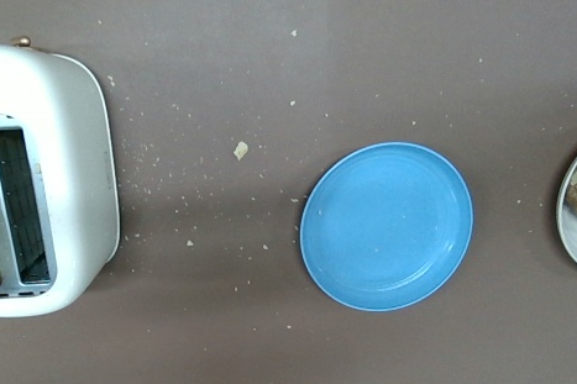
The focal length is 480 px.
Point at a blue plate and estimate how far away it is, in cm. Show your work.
Position in the image: (387, 225)
Edge pixels: (322, 290), (450, 162)
Size in the image = sqrt((450 - 322)^2 + (290 - 162)^2) = 181 px
Real size: about 20.0 cm
Distance = focal length * real size / size in the image = 480 * 20.0 / 181 = 53.0 cm
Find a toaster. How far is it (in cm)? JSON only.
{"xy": [27, 105], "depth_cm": 36.3}
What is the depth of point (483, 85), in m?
0.52
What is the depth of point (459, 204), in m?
0.55
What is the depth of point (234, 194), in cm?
54.9
